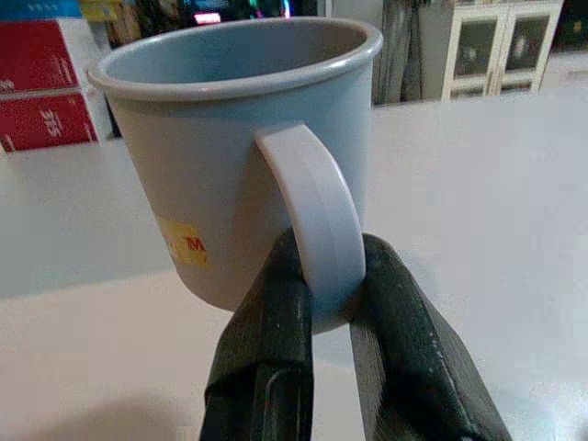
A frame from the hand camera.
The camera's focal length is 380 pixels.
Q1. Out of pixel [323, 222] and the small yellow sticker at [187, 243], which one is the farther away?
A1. the small yellow sticker at [187, 243]

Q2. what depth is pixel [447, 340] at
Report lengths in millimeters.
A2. 63 millimeters

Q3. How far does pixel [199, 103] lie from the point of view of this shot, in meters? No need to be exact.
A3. 0.08 meters

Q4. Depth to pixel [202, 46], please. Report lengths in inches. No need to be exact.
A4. 6 inches

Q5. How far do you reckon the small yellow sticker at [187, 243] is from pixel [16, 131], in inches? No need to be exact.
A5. 27 inches

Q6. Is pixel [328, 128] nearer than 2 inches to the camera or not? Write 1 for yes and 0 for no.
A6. 0

